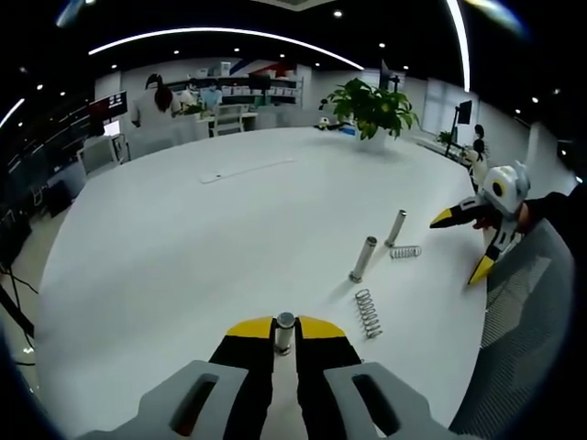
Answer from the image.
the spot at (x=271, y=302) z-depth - 185 millimetres
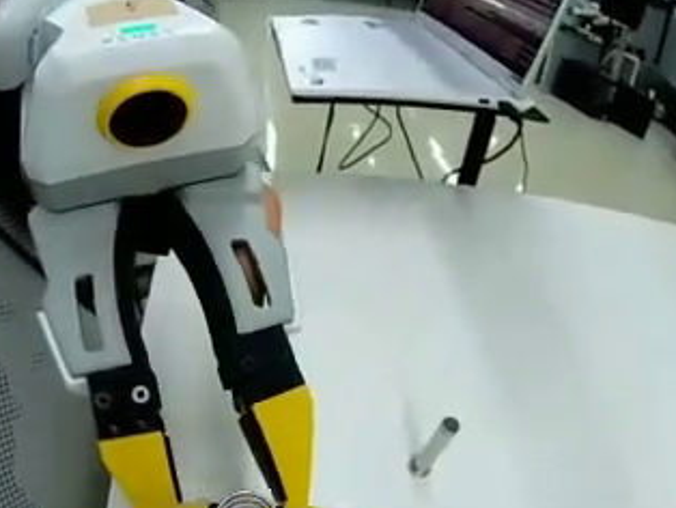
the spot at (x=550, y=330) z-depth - 407 millimetres
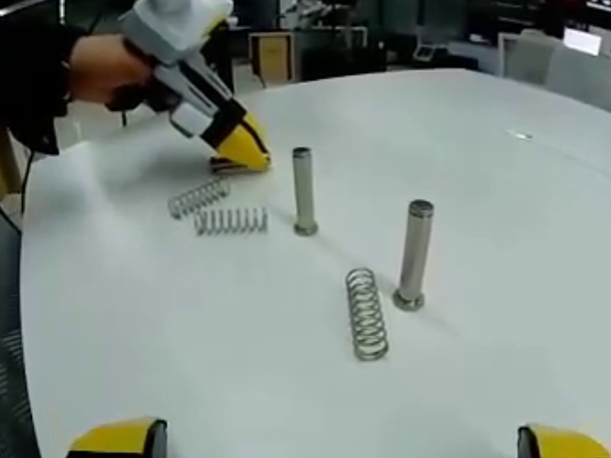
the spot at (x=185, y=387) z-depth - 157 millimetres
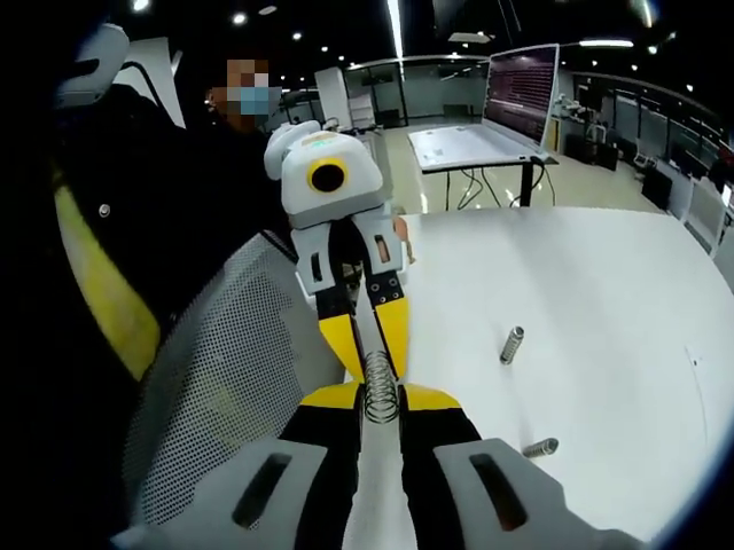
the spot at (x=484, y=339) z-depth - 275 millimetres
